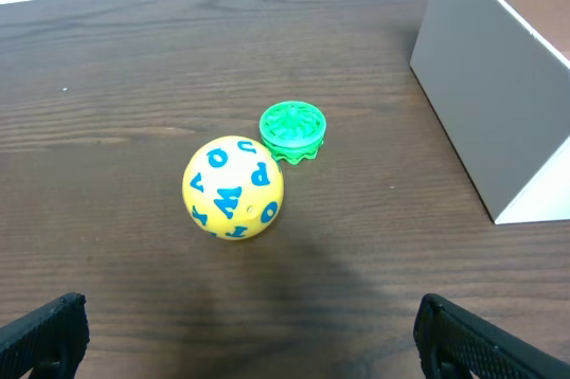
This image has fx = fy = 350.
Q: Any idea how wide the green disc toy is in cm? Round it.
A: 5 centimeters
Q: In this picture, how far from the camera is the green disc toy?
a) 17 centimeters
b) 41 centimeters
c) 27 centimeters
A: c
